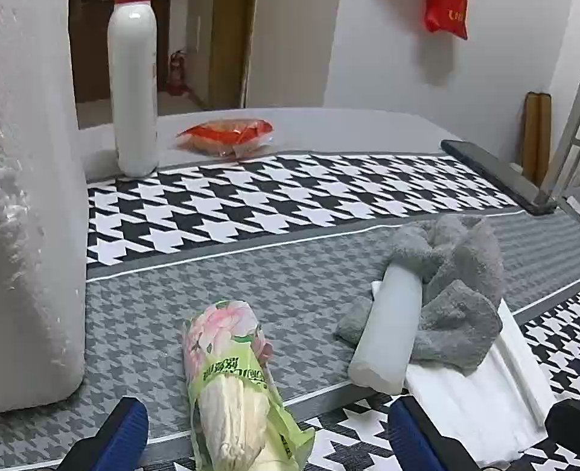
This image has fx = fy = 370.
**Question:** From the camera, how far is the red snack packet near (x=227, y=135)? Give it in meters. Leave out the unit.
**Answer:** 0.330

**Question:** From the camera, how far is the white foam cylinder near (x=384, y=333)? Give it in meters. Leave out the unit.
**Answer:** 0.145

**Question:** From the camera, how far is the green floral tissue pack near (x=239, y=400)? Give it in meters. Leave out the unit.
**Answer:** 0.102

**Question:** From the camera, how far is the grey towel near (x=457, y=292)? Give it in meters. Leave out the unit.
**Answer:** 0.164

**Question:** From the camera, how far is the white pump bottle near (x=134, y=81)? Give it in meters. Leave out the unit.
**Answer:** 0.246

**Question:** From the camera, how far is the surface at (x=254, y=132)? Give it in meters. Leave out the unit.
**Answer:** 0.340

